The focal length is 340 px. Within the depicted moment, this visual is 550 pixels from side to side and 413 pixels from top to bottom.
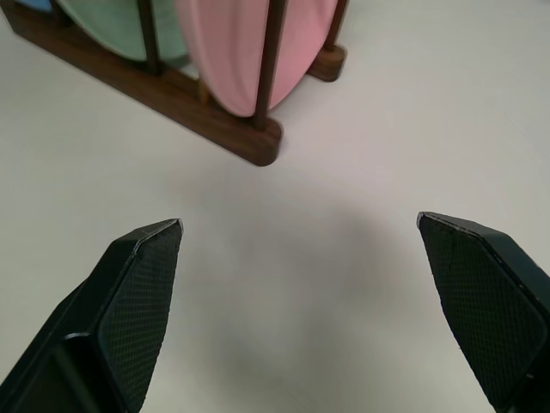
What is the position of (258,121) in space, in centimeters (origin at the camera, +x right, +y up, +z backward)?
(-0.7, 4.7, -19.0)

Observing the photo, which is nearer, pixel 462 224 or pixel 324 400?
pixel 462 224

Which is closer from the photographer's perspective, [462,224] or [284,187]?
[462,224]

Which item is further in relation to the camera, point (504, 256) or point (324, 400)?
point (324, 400)

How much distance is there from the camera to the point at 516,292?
0.202ft

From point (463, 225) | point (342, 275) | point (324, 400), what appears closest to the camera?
point (463, 225)

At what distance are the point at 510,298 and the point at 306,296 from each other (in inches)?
3.88

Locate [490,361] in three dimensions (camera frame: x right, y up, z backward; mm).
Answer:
(45, -32, -69)

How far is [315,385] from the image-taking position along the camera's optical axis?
130 millimetres

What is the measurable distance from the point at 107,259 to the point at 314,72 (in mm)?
221

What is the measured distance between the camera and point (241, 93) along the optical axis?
168mm

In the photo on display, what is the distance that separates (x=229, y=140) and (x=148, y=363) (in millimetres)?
149

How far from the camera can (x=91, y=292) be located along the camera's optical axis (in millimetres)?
62

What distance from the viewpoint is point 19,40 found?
240 millimetres

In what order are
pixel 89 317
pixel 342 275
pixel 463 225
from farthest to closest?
pixel 342 275
pixel 463 225
pixel 89 317

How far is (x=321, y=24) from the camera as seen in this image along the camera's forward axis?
225 mm

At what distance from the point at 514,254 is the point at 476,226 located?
1.3 cm

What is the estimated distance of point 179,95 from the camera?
20.5 centimetres

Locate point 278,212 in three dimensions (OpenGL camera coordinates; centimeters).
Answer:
(0.4, -0.4, -18.5)

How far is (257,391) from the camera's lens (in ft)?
0.41

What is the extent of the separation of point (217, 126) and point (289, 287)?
0.341 feet

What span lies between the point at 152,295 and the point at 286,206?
4.66 inches

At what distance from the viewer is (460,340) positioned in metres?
0.08
